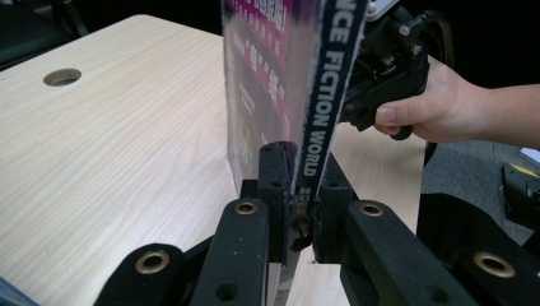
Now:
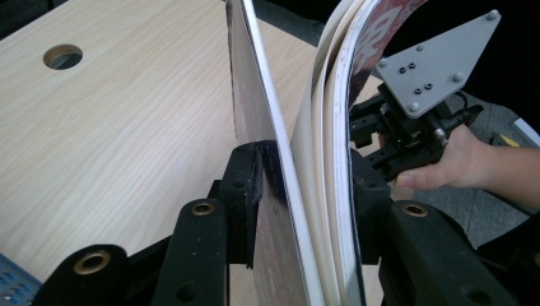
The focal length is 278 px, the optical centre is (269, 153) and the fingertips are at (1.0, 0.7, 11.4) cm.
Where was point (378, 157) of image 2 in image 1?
[356, 92]
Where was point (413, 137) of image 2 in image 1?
[388, 64]
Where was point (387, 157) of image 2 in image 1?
[365, 89]
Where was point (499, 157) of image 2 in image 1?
[492, 94]
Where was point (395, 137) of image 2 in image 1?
[370, 69]
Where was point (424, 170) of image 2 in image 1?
[405, 101]
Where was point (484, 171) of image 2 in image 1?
[477, 106]
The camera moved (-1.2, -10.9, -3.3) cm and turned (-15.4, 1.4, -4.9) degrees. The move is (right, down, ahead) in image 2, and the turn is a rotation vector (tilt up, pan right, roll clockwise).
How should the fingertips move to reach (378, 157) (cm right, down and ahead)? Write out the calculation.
In image 1: (356, 92)
Lens distortion: small
Without the rotation = (356, 92) rotated by (15.4, -1.4, 4.9) degrees = (365, 16)
Disparity in y = 16 - 157 = -141 px
Pixels from centre = 16 - 153 = -137 px
Depth = (focal length * move down - pixels from centre * move ahead) / disparity = (278 * (-10.9) - (-137) * (-3.3)) / (-141) = (-3030.2 - 452.1) / (-141) = -3482.3 / (-141) = 24.7 cm
Right of the camera = (x - centre x) * depth / focal length = (378 - 269) * 24.7 / 278 = 9.7 cm
Down from the camera = (y - centre y) * depth / focal length = (157 - 153) * 24.7 / 278 = 0.4 cm
Offset = (right, down, depth) - fingertips = (9.7, 0.4, 24.7) - (1.0, 0.7, 11.4) = (8.7, -0.3, 13.3) cm
Is that point where the fingertips would close? no
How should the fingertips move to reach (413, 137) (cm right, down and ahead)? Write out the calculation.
In image 1: (388, 64)
Lens distortion: small
Without the rotation = (388, 64) rotated by (15.4, -1.4, 4.9) degrees = (406, -15)
Disparity in y = -15 - 137 = -152 px
Pixels from centre = -15 - 153 = -168 px
Depth = (focal length * move down - pixels from centre * move ahead) / disparity = (278 * (-10.9) - (-168) * (-3.3)) / (-152) = (-3030.2 - 554.4) / (-152) = -3584.6 / (-152) = 23.6 cm
Right of the camera = (x - centre x) * depth / focal length = (413 - 269) * 23.6 / 278 = 12.2 cm
Down from the camera = (y - centre y) * depth / focal length = (137 - 153) * 23.6 / 278 = -1.4 cm
Offset = (right, down, depth) - fingertips = (12.2, -1.4, 23.6) - (1.0, 0.7, 11.4) = (11.2, -2.1, 12.2) cm
Is that point where the fingertips would close? no
